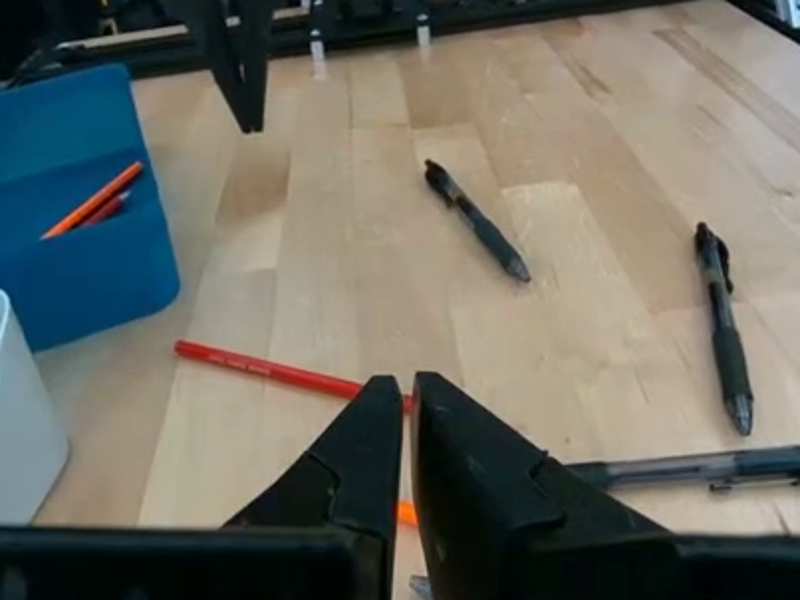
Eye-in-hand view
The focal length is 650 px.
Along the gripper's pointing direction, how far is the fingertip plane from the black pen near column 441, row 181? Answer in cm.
31.8 centimetres
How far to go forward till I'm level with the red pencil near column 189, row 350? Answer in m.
0.202 metres
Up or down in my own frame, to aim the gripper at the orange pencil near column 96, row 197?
down
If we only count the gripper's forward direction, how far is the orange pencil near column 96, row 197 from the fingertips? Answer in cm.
35.2 centimetres
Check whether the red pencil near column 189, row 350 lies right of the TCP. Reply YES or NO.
NO
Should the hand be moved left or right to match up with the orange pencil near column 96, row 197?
left
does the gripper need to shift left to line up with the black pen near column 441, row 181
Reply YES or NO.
NO
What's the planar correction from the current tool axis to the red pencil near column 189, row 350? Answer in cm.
left by 9.1 centimetres; down by 8.6 centimetres
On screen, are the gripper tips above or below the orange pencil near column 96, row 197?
below
